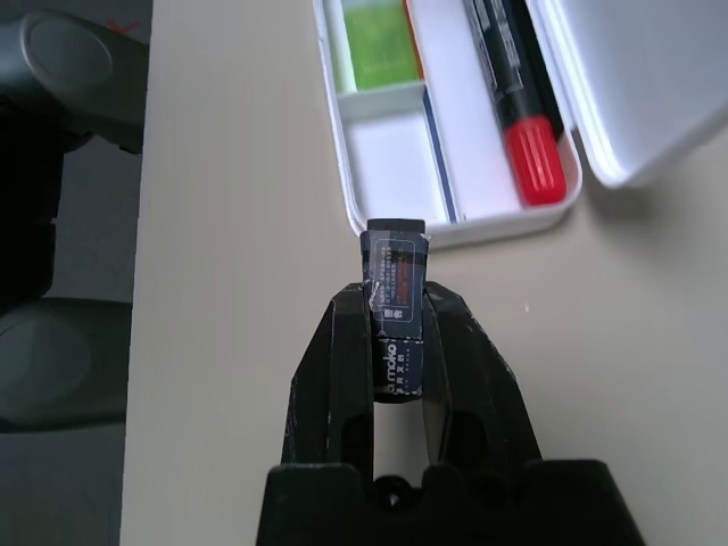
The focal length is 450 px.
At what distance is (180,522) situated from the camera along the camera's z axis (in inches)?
5.90

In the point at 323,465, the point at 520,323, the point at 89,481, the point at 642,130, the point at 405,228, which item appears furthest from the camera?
the point at 89,481

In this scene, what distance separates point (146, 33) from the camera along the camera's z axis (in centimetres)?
110.8

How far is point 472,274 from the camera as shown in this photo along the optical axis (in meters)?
0.17

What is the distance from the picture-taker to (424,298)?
10.6 cm

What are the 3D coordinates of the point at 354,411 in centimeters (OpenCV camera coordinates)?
(0.0, 2.4, 7.7)

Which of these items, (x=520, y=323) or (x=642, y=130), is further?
(x=520, y=323)

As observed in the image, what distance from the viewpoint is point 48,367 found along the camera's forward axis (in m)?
0.29

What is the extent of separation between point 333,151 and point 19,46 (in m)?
0.29

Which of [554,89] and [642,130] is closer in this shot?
[642,130]

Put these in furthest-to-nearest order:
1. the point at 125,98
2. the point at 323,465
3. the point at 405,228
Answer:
the point at 125,98 > the point at 405,228 > the point at 323,465

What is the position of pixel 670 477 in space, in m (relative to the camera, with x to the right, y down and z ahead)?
(0.102, 0.067, 0.144)

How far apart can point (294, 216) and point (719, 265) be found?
15.9 cm

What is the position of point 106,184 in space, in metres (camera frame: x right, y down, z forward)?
(-0.532, -0.184, 0.950)

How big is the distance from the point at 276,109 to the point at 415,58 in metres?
0.06

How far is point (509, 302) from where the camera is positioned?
16.3cm

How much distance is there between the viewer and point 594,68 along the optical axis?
0.16 metres

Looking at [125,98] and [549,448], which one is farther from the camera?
[125,98]

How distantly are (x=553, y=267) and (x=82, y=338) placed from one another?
0.985 feet

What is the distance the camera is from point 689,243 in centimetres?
16.5

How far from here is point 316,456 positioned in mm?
71

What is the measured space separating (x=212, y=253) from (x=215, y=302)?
2.0 centimetres

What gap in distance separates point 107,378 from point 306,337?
22.0 cm
